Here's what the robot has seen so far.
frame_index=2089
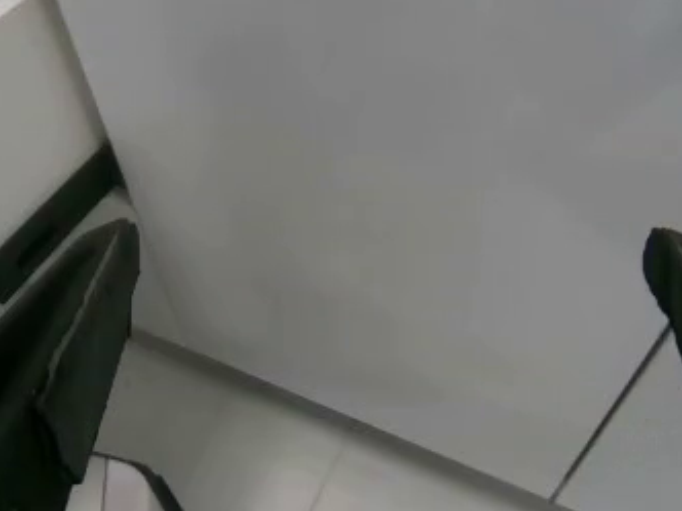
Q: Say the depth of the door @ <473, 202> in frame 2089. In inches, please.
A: 15.3
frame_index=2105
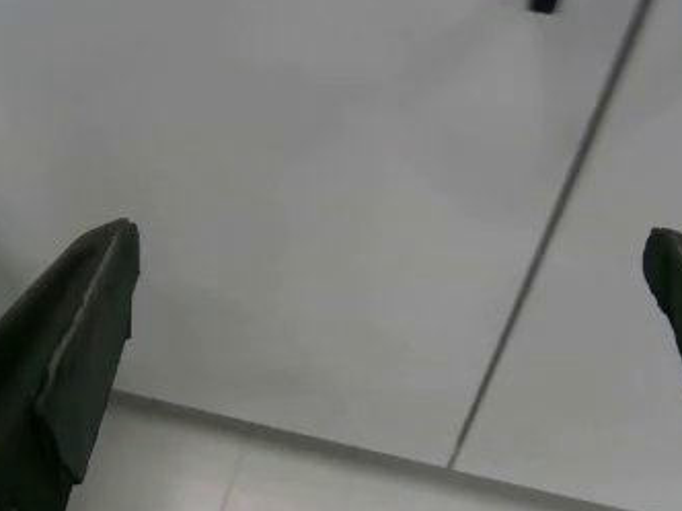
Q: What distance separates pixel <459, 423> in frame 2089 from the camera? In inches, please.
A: 22.9
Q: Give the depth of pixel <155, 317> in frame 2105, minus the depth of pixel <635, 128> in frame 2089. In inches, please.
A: 9.8
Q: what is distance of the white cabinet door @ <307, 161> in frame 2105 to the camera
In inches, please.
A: 14.9
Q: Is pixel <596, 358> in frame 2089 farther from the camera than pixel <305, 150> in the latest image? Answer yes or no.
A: yes
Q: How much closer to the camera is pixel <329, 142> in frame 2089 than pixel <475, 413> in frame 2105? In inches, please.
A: 5.2
